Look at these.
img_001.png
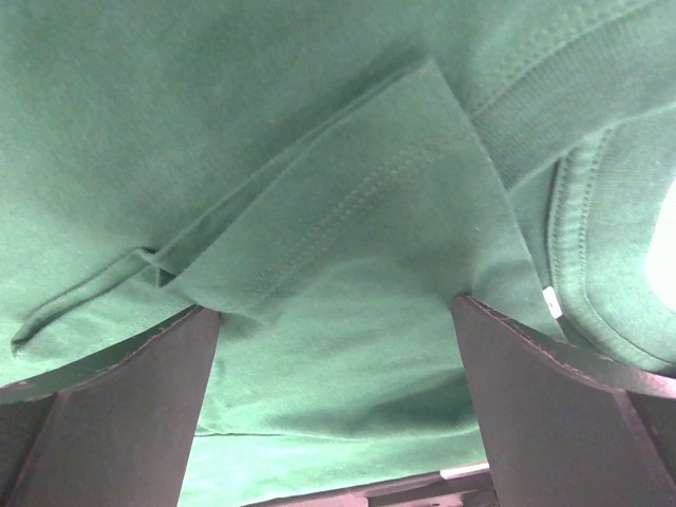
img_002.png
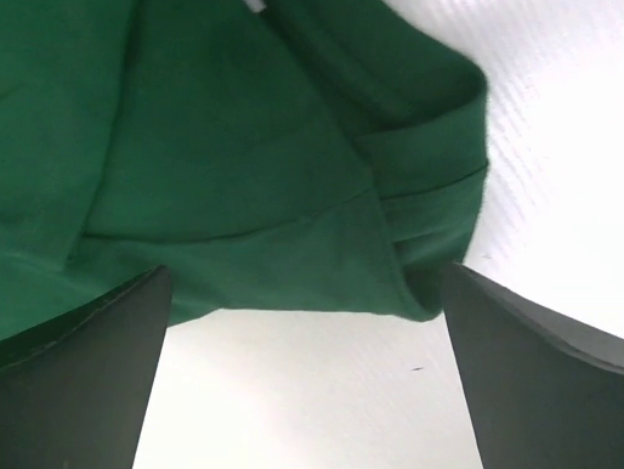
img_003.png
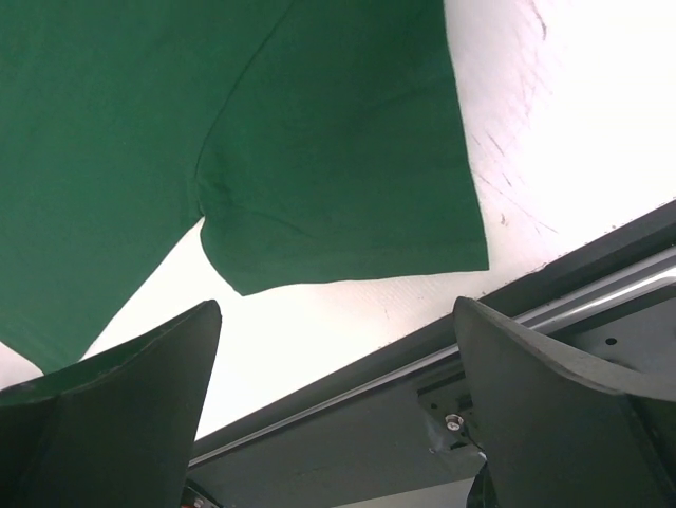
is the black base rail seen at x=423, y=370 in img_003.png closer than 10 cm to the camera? no
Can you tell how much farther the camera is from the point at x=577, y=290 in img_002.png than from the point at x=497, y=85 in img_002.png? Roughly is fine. 4 cm
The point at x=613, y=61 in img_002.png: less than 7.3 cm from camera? no
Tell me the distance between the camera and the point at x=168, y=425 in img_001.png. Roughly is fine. 11 cm
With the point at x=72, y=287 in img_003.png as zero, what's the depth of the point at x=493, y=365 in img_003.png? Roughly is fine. -28 cm
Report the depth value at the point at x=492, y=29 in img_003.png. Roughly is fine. 19 cm
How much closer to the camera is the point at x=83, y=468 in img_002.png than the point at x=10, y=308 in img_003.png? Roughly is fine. 35 cm
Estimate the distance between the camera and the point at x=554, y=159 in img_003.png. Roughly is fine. 21 cm
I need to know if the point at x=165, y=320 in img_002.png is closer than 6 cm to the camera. no
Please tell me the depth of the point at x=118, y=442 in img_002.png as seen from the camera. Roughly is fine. 11 cm
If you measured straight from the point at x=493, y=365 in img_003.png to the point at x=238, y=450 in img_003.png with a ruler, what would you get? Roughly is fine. 44 cm
